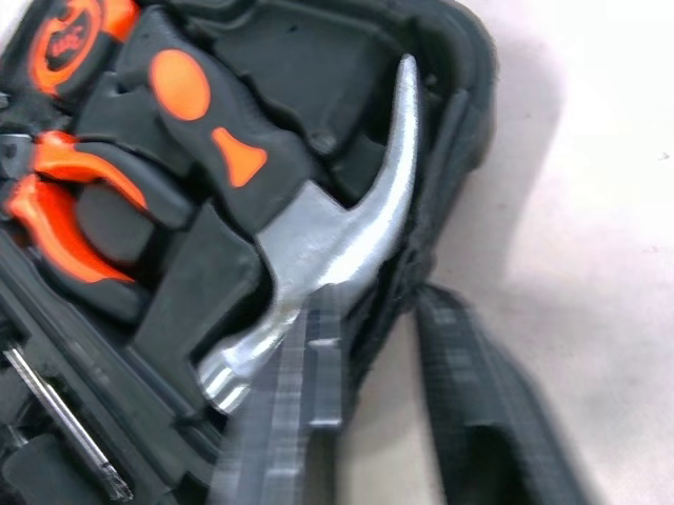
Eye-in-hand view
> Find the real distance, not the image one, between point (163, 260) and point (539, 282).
4.2 inches.
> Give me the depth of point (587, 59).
4.1 inches.
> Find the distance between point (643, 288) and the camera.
3.7 inches.
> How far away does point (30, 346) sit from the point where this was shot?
5.4 inches.
